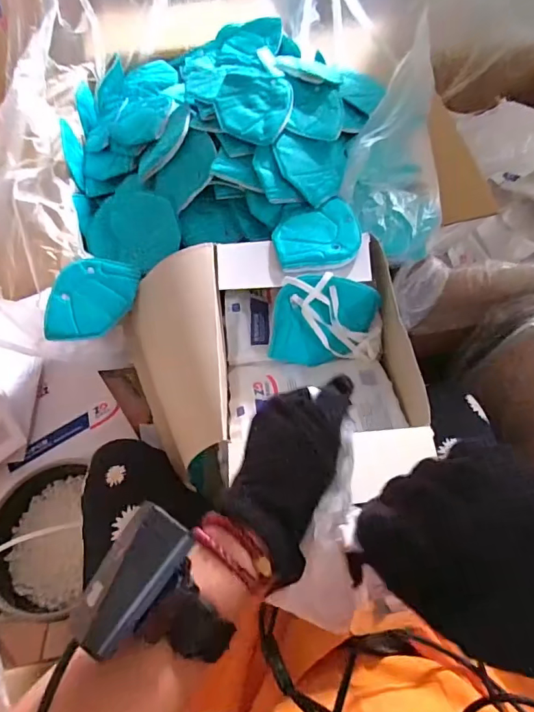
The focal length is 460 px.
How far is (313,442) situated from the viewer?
1.041 feet

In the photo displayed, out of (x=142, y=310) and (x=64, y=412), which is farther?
(x=64, y=412)

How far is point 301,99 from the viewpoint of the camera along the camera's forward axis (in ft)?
2.05

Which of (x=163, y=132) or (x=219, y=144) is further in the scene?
(x=163, y=132)

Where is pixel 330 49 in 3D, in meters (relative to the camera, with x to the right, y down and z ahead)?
(0.107, -0.520, 0.784)

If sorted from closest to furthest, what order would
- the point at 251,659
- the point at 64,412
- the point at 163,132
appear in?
the point at 251,659 → the point at 163,132 → the point at 64,412

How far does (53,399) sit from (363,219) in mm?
807

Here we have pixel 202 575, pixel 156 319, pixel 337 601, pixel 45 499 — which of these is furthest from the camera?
pixel 45 499

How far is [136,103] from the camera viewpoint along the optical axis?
0.73 m

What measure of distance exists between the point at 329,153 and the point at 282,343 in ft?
0.87

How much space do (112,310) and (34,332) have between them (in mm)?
111

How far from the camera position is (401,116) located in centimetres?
61.2

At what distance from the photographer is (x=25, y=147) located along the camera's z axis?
0.72m

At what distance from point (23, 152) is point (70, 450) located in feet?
1.94

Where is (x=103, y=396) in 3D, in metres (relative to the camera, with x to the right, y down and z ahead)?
(-0.372, 0.092, 1.051)

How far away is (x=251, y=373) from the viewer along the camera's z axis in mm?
543

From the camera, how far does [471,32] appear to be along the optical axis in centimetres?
76.5

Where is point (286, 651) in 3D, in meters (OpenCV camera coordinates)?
(0.017, 0.258, 0.403)

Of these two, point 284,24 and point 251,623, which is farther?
point 284,24

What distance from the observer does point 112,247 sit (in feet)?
2.14

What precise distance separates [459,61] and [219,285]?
64.1cm

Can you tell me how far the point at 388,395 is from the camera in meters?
0.51

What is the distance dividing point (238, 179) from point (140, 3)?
18.03 inches
